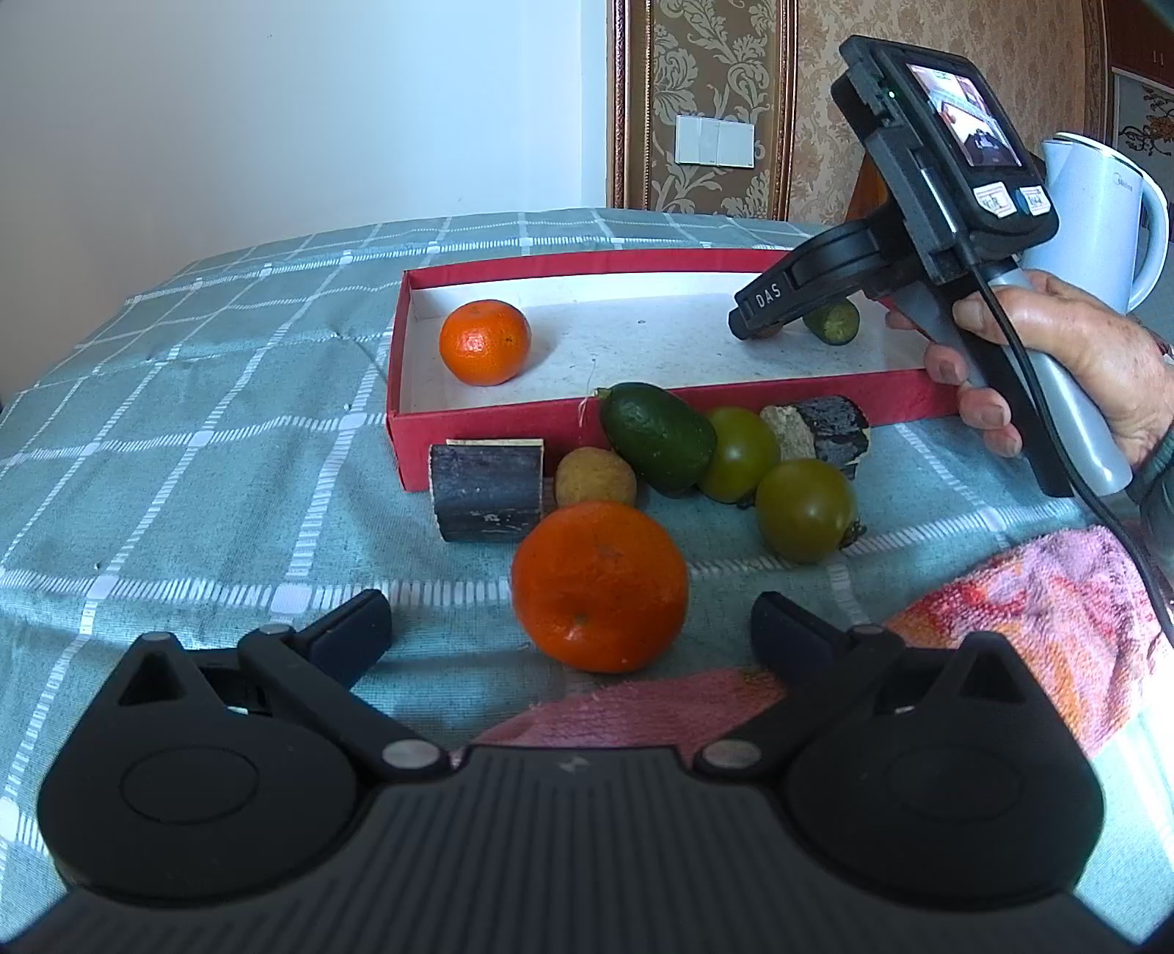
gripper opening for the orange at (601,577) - 4.3 centimeters
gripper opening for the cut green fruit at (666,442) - 2.7 centimeters
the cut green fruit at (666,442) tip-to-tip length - 4.3 centimeters
